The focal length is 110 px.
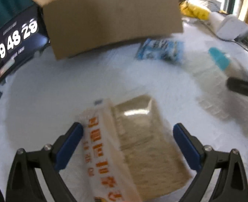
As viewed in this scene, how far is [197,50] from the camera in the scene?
19.1 cm

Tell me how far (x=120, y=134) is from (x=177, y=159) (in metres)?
0.07

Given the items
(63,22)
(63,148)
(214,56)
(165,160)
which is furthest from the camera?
(214,56)

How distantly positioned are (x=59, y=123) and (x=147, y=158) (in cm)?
12.0

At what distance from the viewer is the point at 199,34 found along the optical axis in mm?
228

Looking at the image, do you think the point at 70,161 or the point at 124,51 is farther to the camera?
the point at 124,51

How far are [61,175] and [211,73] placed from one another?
0.28 metres

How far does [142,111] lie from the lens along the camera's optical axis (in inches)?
5.37

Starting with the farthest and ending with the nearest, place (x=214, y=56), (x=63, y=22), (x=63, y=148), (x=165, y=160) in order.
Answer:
(x=214, y=56) > (x=63, y=22) > (x=165, y=160) > (x=63, y=148)

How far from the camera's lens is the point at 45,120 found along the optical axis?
0.459 feet

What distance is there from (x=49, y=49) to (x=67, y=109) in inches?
9.26

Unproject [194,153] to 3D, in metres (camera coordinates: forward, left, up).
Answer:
(0.067, -0.052, -0.041)

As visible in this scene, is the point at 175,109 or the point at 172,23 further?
the point at 172,23

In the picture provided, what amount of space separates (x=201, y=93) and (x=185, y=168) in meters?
0.11

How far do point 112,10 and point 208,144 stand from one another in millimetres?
239

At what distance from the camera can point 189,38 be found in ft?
0.71

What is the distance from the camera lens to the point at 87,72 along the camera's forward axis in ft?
0.59

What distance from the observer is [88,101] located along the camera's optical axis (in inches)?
5.94

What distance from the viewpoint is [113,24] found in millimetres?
157

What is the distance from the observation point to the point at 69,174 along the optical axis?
0.334 ft

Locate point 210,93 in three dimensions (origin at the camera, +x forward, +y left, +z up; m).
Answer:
(0.138, -0.133, 0.009)

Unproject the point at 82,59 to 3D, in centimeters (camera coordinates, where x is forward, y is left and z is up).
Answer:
(20.1, 8.2, 7.9)

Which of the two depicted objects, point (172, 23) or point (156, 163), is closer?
point (156, 163)
